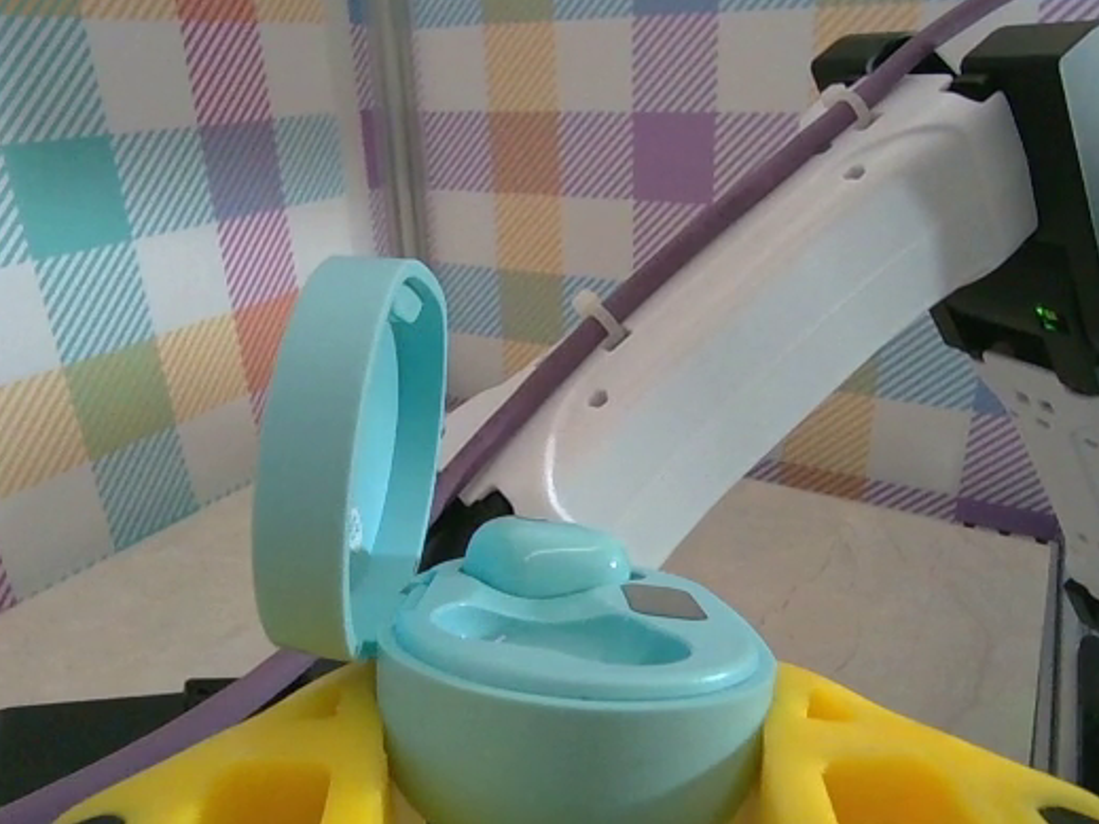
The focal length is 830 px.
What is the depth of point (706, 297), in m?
0.216
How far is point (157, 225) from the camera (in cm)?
73.6
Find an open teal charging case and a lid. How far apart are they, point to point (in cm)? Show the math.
Open teal charging case: pixel (583, 733), depth ≈ 6.3 cm
Lid: pixel (339, 458), depth ≈ 6.4 cm
Offset across the image ≈ 2.8 cm
Depth offset = 6.4 - 6.3 = 0.1 cm
Distance = sqrt(offset across the image^2 + depth offset^2) = sqrt(2.8^2 + 0.1^2) = 2.8 cm
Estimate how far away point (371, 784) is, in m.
0.063
